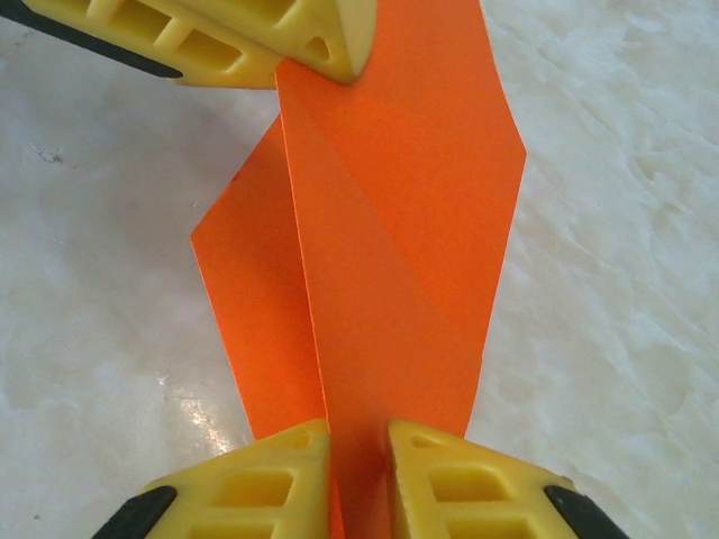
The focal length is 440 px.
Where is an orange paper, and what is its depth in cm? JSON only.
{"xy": [361, 330], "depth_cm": 9.5}
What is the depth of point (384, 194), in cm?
10.6
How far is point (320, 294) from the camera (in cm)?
8.7
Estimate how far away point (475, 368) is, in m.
0.137
